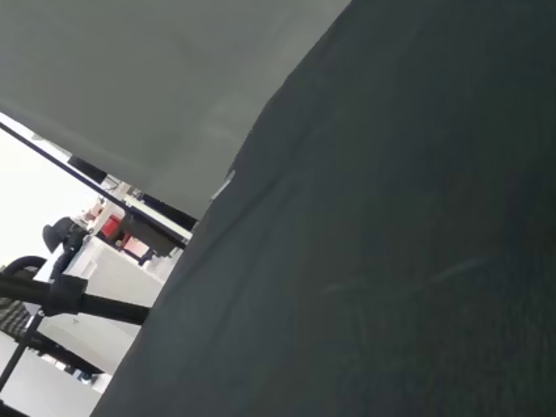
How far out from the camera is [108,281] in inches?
95.35

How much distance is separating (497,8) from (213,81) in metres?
1.26

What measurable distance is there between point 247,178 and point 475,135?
422mm

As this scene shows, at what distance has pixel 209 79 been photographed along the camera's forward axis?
62.98 inches

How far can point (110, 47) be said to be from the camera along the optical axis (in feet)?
5.14

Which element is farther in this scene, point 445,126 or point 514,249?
point 445,126

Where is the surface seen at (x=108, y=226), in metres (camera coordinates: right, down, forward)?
(-1.127, 0.118, 5.283)

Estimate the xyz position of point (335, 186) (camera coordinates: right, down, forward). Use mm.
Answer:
(30, -12, 427)

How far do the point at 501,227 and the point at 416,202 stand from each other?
75 millimetres

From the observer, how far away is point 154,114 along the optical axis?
1682 mm

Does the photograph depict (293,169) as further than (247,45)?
No

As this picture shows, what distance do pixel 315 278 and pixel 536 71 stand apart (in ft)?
0.42

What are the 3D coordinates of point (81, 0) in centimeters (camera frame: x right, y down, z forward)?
(-36.3, -38.5, 149.4)

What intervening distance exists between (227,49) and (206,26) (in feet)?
0.20

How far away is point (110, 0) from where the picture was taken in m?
1.49

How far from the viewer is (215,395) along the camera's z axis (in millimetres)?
378

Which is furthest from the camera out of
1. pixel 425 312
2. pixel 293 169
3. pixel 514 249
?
pixel 293 169

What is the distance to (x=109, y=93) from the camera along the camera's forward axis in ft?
5.42

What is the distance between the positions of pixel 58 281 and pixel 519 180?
576 millimetres

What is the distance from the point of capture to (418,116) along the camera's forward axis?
374mm

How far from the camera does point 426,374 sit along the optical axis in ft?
0.71

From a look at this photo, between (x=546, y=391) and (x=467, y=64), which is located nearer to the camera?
(x=546, y=391)

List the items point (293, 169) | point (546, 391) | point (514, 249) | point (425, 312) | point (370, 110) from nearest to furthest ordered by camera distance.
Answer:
point (546, 391) < point (514, 249) < point (425, 312) < point (370, 110) < point (293, 169)
